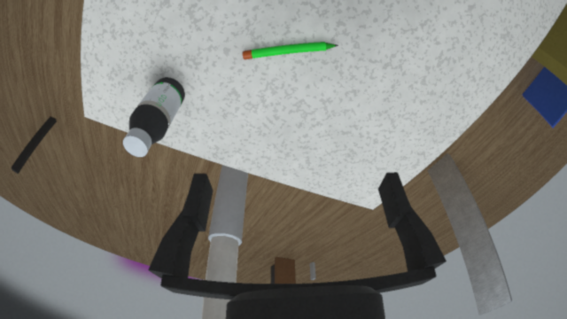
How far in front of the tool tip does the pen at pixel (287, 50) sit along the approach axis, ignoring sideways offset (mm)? 177 millimeters
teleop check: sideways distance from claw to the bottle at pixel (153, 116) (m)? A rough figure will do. left by 0.15 meters
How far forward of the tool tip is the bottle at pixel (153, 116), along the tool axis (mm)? 107 millimeters
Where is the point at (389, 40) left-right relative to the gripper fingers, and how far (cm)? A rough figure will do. right by 12 centimeters
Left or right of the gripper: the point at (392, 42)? right
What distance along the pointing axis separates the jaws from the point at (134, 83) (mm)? 186 millimeters
